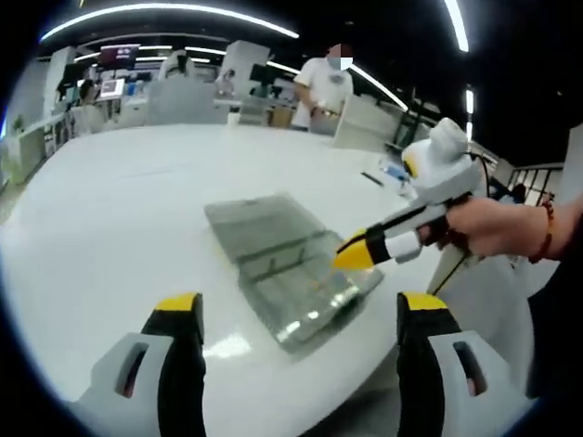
Of pixel (246, 115) and pixel (339, 330), the one in front from the camera's view is pixel (339, 330).
Judging by eye, pixel (309, 269) is 289 mm from the camera.
The direct distance between pixel (369, 338) and pixel (367, 96) works out to 5415 mm.
Comparing pixel (226, 212) and pixel (369, 338), the smaller distance from the camera belongs to pixel (369, 338).
When pixel (221, 250) and pixel (367, 96) are compared by camera distance, the farther is pixel (367, 96).
